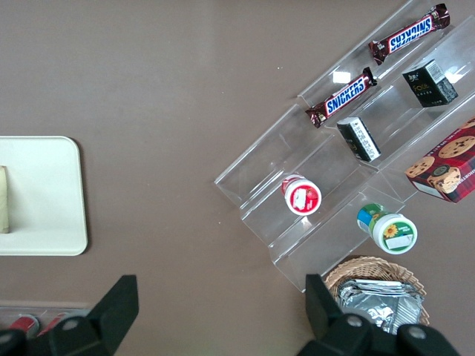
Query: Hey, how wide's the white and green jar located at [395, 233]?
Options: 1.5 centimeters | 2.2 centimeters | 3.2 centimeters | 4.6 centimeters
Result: 4.6 centimeters
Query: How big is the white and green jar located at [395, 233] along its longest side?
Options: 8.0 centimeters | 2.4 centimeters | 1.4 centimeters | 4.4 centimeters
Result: 8.0 centimeters
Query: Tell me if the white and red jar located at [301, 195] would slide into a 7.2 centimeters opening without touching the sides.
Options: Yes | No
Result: Yes
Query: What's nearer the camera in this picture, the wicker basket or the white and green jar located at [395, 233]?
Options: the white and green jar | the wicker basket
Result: the white and green jar
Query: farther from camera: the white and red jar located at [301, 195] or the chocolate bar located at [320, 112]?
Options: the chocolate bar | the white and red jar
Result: the chocolate bar
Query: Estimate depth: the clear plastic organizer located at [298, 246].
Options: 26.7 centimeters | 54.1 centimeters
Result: 54.1 centimeters
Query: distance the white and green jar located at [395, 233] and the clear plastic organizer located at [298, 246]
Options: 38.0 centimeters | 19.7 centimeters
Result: 19.7 centimeters
